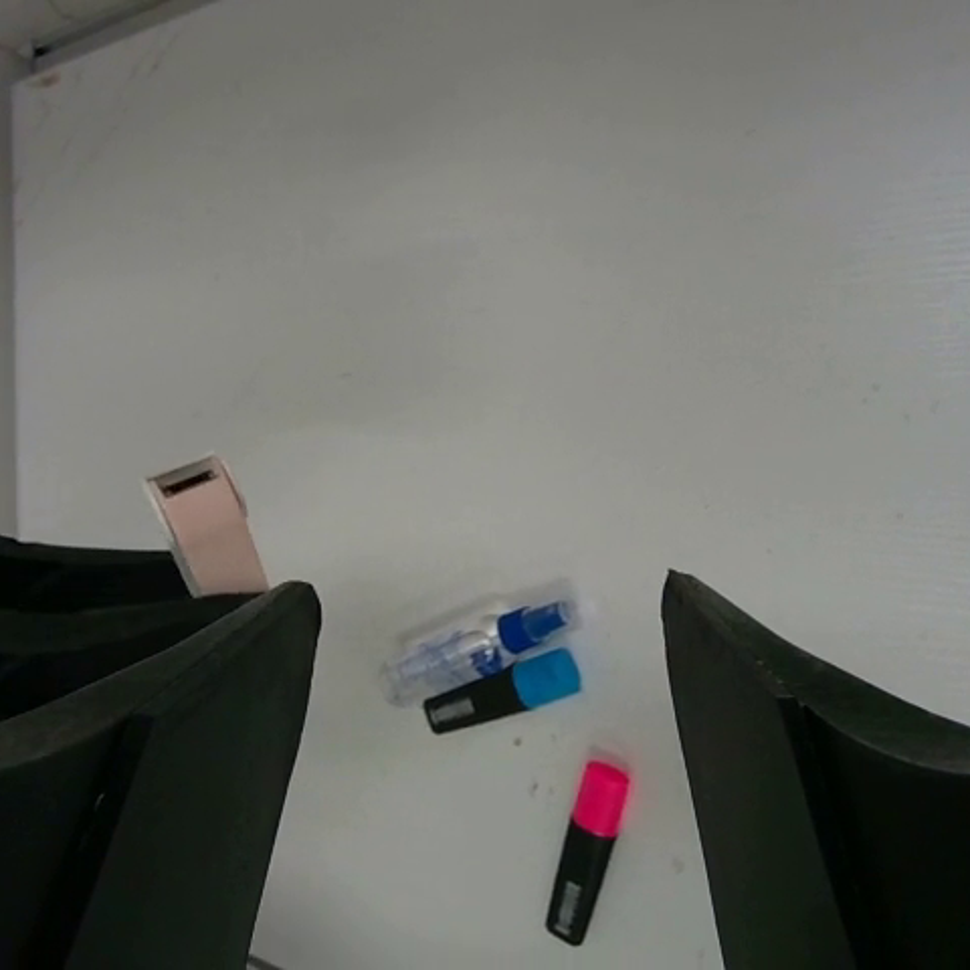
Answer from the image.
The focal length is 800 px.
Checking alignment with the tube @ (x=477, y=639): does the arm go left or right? left
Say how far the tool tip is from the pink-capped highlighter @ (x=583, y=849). 331 mm
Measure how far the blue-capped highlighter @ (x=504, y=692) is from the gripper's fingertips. 314 mm
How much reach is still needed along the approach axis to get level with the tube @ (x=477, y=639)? 141 mm
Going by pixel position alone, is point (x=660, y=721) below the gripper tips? yes
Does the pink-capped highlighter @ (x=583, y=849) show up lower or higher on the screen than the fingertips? lower
